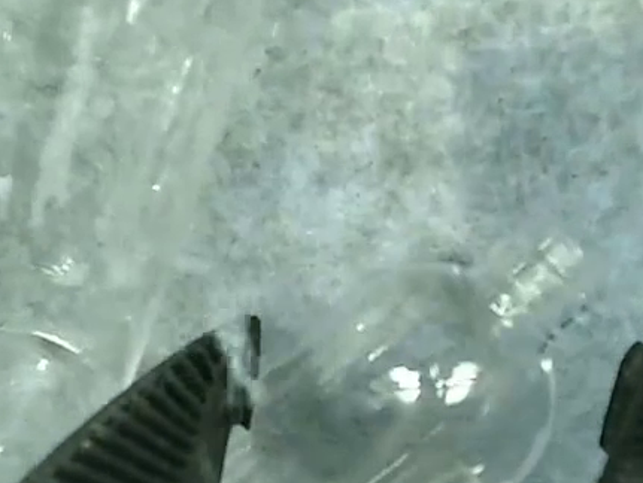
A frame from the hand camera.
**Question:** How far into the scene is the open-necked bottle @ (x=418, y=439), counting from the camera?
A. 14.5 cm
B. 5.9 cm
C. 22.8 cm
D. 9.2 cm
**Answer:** A

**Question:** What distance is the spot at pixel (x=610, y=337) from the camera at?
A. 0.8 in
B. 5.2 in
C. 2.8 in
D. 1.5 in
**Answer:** B

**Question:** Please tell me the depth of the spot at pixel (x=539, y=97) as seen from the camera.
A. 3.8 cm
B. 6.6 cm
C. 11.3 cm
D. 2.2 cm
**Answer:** C

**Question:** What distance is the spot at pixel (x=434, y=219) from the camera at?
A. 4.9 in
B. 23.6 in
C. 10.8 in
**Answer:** A

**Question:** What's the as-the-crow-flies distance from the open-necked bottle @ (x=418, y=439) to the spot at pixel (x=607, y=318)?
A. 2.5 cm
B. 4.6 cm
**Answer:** B

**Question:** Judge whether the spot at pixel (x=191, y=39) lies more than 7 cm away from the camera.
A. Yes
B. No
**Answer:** A

